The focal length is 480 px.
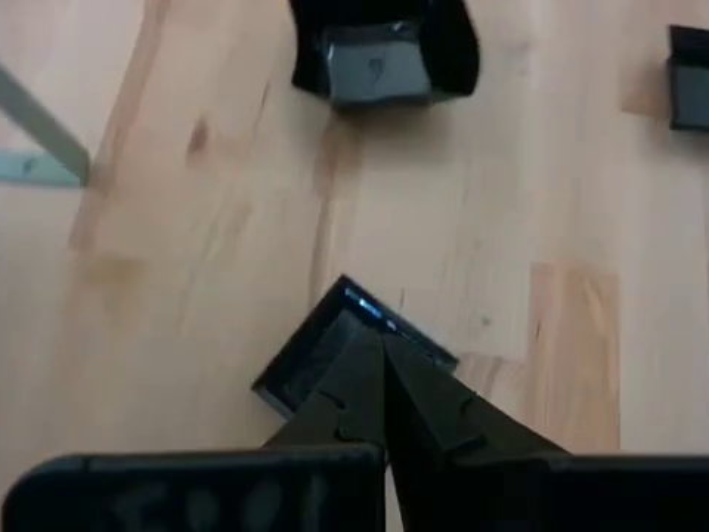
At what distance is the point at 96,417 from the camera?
0.20 m

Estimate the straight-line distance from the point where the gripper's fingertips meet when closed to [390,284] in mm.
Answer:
113

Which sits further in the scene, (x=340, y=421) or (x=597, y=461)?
(x=340, y=421)

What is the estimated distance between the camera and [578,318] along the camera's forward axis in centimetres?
22.2

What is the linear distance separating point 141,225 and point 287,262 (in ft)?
0.23

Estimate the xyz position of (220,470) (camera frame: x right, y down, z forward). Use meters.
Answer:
(-0.010, 0.015, 0.035)

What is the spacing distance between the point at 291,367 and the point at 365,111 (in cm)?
13.4

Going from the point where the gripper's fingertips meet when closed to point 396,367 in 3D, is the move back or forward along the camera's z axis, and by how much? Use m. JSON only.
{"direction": "back", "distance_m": 0.024}

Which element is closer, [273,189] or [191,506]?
[191,506]

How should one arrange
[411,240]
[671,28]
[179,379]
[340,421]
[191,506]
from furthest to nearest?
[671,28] > [411,240] > [179,379] > [340,421] > [191,506]

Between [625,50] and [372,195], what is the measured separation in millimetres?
168

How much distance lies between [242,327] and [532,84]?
0.20m

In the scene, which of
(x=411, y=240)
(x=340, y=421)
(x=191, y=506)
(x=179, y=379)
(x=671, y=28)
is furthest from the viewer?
(x=671, y=28)

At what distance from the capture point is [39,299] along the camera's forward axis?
0.21 meters

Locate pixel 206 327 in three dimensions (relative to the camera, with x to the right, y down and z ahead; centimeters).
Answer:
(-6.6, 2.7, 21.1)

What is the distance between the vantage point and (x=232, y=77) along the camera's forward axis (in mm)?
247

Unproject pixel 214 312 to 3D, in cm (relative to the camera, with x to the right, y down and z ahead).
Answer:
(-6.3, 2.1, 21.3)

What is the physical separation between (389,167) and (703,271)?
16.0 centimetres

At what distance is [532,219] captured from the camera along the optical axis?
0.23 meters

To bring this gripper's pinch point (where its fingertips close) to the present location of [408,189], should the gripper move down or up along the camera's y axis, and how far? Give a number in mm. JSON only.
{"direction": "up", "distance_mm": 57}

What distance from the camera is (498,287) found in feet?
0.74

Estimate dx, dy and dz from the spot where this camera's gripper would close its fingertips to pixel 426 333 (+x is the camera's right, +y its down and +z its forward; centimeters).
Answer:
(2.5, 1.0, 10.7)

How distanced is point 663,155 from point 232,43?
0.764 feet

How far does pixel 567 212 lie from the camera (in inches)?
9.33

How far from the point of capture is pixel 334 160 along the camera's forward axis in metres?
0.24

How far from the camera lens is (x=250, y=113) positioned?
9.52 inches

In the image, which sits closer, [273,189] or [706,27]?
[273,189]
